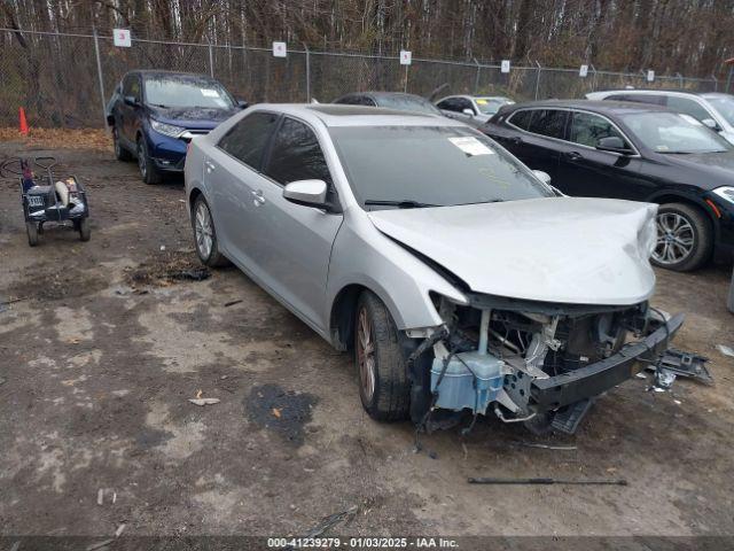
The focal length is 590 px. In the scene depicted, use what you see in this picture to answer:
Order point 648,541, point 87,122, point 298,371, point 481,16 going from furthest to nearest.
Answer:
point 481,16 → point 87,122 → point 298,371 → point 648,541

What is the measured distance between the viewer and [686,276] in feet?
20.8

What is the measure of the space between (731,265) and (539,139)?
2.81 meters

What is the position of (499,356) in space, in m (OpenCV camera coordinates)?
(0.66, 0.40, 2.97)

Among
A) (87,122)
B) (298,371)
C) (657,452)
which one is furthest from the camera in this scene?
(87,122)

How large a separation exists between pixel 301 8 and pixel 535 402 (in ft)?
59.7

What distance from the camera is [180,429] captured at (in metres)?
3.34

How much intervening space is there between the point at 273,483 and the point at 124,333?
217 centimetres

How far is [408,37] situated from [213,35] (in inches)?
315

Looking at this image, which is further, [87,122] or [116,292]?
[87,122]

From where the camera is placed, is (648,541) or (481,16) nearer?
(648,541)

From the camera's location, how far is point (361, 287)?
133 inches

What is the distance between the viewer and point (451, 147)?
4.28 meters

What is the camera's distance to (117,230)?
711 cm

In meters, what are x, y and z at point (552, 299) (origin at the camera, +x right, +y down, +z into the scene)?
(0.85, 0.11, 2.72)

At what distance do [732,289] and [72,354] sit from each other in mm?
5501

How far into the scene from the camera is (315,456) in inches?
124

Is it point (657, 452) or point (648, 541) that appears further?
point (657, 452)

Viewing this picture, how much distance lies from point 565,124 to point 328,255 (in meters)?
5.36

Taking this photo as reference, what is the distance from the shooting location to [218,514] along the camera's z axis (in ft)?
8.95

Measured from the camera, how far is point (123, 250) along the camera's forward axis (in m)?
6.39

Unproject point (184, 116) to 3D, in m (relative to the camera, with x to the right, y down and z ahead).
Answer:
(-2.85, -2.47, 9.26)

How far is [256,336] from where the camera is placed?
4512 mm
